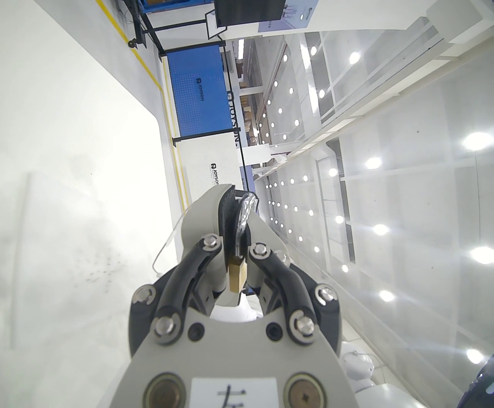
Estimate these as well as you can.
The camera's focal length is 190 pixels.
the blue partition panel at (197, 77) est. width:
0.830 m.
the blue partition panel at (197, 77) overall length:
1.339 m.
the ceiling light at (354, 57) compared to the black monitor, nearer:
The black monitor.
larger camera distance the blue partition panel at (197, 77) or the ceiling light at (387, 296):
The ceiling light.
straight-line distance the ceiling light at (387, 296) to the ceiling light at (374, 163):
3.096 m.
